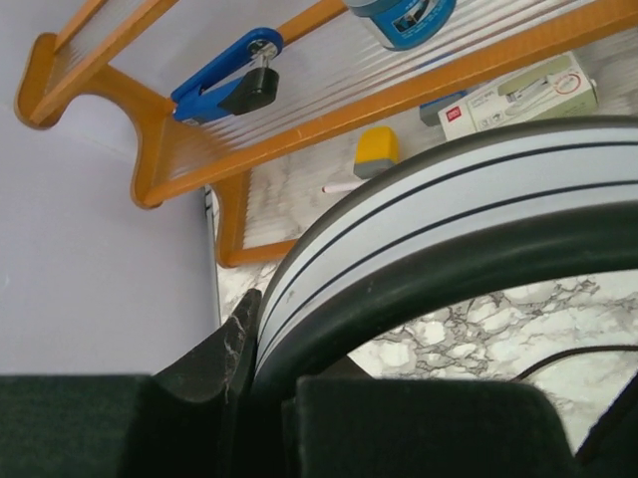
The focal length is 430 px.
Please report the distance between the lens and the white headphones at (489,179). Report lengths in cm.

7.1 centimeters.

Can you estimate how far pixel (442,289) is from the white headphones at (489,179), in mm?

22 millimeters.

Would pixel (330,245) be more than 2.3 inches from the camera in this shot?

Yes.

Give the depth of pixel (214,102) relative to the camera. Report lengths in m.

0.426 meters.

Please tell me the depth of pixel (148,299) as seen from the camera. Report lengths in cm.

58.5 centimeters.

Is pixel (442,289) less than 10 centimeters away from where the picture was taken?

Yes.

